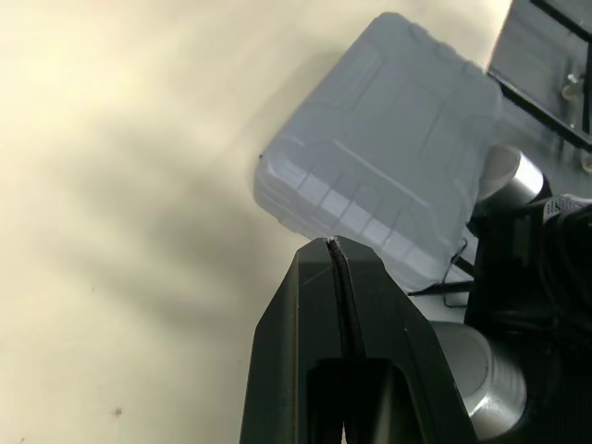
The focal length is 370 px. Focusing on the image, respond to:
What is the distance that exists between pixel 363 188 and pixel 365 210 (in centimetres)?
1.2

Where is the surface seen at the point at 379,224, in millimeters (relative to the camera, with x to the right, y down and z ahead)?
(41, 2, 181)

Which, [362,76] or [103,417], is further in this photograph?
[362,76]

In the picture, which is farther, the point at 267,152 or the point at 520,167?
the point at 520,167

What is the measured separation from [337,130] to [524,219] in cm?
23.1

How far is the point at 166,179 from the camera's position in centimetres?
19.4

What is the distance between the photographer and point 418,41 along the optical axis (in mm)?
262

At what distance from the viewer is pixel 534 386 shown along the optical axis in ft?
0.91

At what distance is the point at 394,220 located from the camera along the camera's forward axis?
18.4 cm

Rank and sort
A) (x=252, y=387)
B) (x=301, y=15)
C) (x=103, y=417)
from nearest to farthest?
(x=252, y=387) → (x=103, y=417) → (x=301, y=15)

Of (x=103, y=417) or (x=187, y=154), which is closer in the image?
(x=103, y=417)

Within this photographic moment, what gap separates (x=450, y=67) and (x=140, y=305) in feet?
0.83

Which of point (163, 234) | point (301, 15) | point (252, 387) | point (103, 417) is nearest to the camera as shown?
point (252, 387)

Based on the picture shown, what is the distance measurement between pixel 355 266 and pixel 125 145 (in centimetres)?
16.7

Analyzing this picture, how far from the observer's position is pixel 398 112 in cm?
21.9

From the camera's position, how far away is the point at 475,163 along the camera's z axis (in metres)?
0.22

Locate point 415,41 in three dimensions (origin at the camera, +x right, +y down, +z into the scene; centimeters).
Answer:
(8.5, -12.7, 26.1)

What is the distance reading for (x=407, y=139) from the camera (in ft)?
0.69

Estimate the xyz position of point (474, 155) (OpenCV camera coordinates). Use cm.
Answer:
(11.0, -3.9, 22.5)

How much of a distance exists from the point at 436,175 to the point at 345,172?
0.06 m

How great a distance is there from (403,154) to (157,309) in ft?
0.49

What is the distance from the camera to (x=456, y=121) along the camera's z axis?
235 mm

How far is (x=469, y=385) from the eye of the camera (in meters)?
0.26
